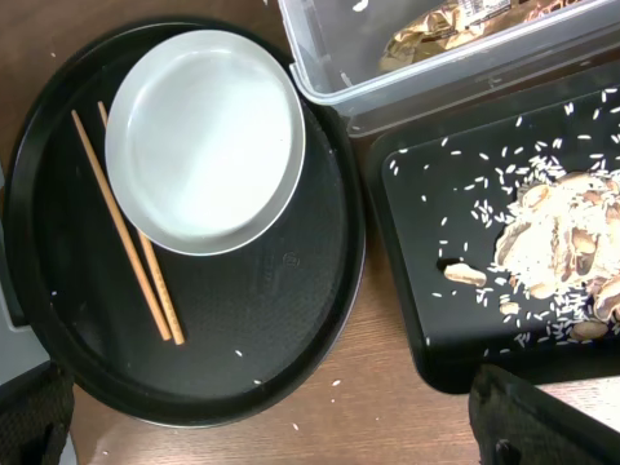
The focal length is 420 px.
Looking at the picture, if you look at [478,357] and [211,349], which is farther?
[211,349]

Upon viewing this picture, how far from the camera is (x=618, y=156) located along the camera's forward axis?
30.2 cm

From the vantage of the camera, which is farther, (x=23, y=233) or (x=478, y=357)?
(x=23, y=233)

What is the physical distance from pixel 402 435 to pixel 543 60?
29.8cm

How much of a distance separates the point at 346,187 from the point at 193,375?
0.222m

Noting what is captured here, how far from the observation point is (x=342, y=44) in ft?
1.095

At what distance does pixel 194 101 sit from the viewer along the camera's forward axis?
36.2cm

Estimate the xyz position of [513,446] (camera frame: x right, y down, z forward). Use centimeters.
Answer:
(3.9, 4.1, 8.4)

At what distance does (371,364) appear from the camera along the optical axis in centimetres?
34.7

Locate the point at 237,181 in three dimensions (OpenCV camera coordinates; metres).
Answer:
(-0.064, -0.044, 0.358)

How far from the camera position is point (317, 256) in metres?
0.348

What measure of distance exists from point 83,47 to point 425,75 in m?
0.306

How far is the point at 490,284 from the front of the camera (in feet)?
1.057

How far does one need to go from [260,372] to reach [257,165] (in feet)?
0.590

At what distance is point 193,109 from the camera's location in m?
0.363

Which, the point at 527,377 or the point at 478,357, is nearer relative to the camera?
the point at 527,377

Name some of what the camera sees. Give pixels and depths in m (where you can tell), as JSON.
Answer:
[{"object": "black rectangular tray", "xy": [428, 323], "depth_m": 0.335}, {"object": "grey-white plate", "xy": [206, 140], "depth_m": 0.362}, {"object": "round black tray", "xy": [273, 337], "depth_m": 0.361}, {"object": "clear tub", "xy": [376, 97]}, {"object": "chopsticks", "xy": [131, 239], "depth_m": 0.384}]

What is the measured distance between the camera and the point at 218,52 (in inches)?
13.78
